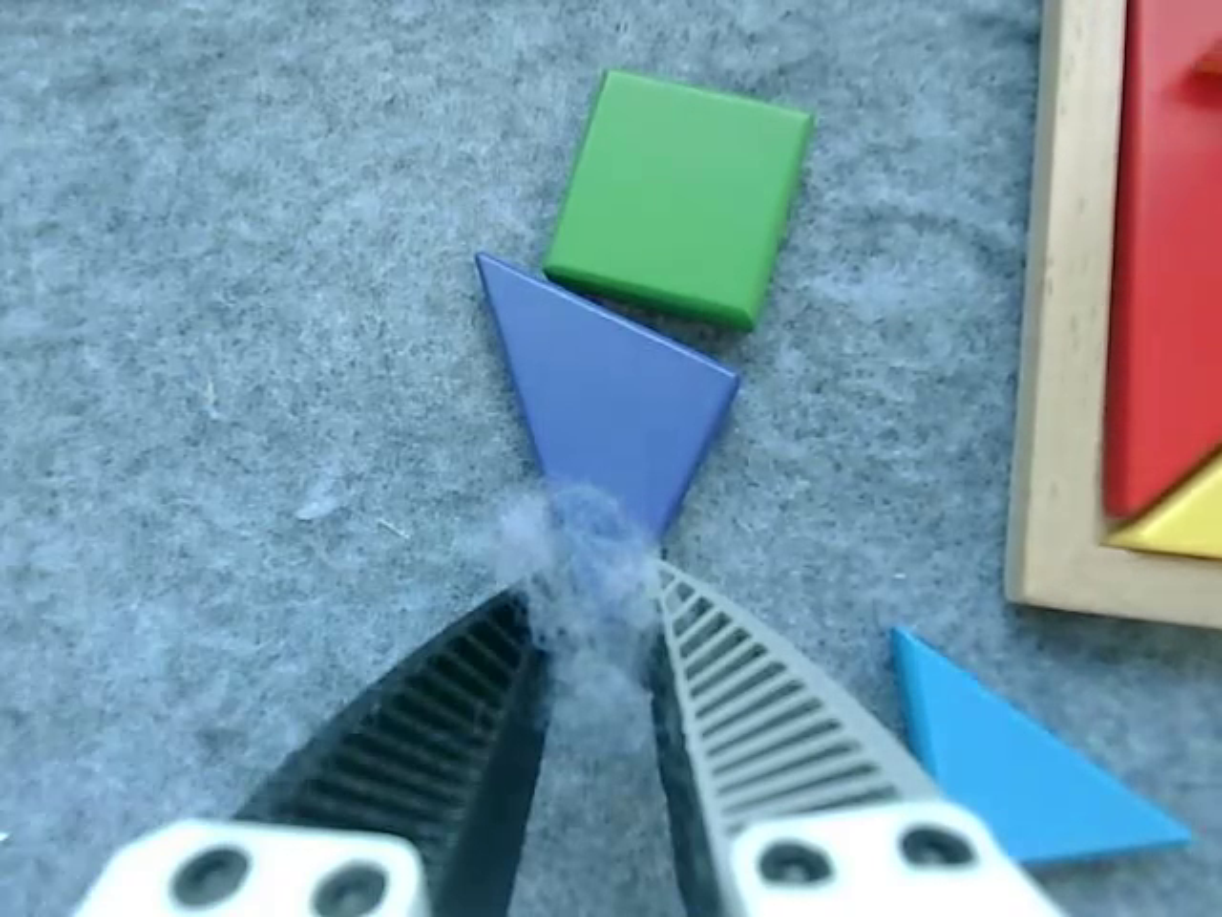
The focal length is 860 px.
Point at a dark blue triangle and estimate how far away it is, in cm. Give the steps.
Position in the image: (608, 392)
Edge pixels: (537, 463), (612, 313)
Apparent span = √((612 − 537)² + (463 − 313)²) = 168 px
Physical span ≈ 2.6 cm
Depth = focal length × physical span ÷ apparent span = 860 × 2.6 ÷ 168 = 13.3 cm
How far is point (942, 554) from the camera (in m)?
0.131
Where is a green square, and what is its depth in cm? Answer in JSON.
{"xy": [678, 191], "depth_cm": 13.3}
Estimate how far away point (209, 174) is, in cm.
15.2
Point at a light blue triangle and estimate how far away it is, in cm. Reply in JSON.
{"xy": [1012, 767], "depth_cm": 11.7}
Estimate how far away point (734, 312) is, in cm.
13.0
